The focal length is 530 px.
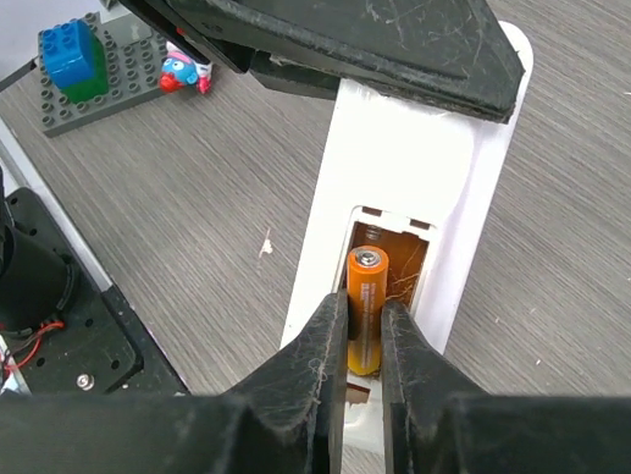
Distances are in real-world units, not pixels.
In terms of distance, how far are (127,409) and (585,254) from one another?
33.9 centimetres

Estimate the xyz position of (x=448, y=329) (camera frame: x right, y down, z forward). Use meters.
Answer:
(0.039, 0.027, 0.150)

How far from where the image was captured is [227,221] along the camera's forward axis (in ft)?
1.317

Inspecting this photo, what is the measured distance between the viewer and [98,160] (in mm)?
462

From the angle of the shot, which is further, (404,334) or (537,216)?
(537,216)

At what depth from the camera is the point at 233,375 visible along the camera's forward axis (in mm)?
347

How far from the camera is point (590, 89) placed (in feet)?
1.220

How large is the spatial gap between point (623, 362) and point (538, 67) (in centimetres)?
22.9

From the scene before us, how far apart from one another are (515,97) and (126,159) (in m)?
0.391

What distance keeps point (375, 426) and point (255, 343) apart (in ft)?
0.691

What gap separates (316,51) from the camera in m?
0.122

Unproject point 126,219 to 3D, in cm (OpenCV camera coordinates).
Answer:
(-14.5, -1.3, 42.7)

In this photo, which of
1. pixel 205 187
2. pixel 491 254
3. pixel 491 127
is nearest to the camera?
pixel 491 127

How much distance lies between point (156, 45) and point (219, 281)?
0.793ft

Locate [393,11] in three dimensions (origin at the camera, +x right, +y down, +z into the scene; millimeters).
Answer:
(18, -52, 123)

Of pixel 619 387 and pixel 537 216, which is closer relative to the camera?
pixel 619 387

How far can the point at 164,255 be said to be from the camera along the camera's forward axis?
40.3cm

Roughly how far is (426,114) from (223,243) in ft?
0.914

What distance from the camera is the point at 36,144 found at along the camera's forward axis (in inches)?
19.23

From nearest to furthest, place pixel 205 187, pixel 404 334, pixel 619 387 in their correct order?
pixel 404 334
pixel 619 387
pixel 205 187

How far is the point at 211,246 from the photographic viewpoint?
1.298ft

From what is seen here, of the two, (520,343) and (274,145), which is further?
(274,145)

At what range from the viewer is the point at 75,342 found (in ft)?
1.238
